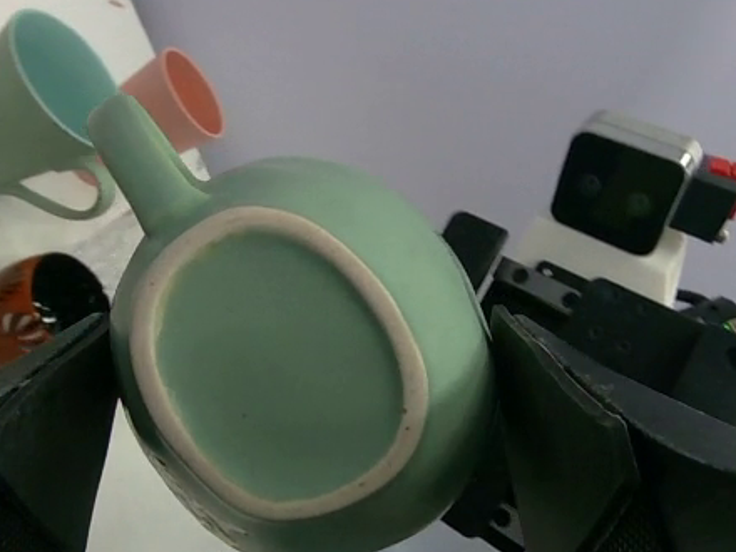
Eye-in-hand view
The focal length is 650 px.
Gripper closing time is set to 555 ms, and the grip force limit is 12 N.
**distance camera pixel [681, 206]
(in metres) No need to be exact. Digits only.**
0.23

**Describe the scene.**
A dark gripper holds a glazed green ceramic vessel, showing its base with an unglazed ring. A pale green mug, a pink cup and a dark orange-brown vessel sit on a white surface at the left. At the right is black robotic hardware with a small boxy camera-like device, against a plain pale purple-grey background.

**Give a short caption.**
A gripper holds a green ceramic vessel with its underside facing the camera.

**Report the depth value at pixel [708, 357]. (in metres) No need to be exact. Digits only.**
0.20

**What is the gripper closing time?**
555 ms

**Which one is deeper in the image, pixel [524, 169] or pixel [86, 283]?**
pixel [524, 169]

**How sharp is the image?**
Somewhat soft and grainy

